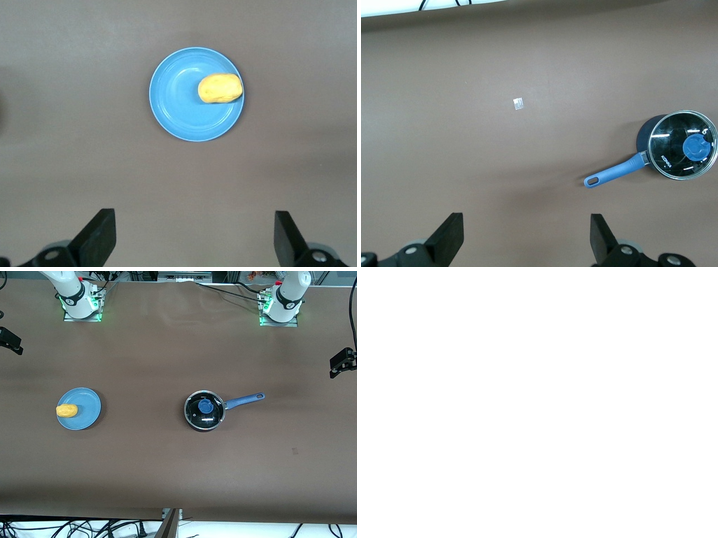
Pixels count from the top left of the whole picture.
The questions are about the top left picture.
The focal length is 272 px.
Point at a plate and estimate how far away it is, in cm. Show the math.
Pixel: (178, 102)
Edge pixels: (196, 47), (196, 141)
Apparent span = 141 - 47 = 94 px
Physical span: about 20.1 cm
Distance = focal length * physical span / apparent span = 272 * 20.1 / 94 = 58.2 cm
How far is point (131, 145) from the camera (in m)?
0.614
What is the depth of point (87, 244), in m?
0.116
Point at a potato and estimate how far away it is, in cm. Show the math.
Pixel: (220, 89)
Edge pixels: (198, 88), (242, 88)
Apparent span = 242 - 198 = 44 px
Physical span: about 9.0 cm
Distance = focal length * physical span / apparent span = 272 * 9.0 / 44 = 55.6 cm
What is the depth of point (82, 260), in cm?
11.4
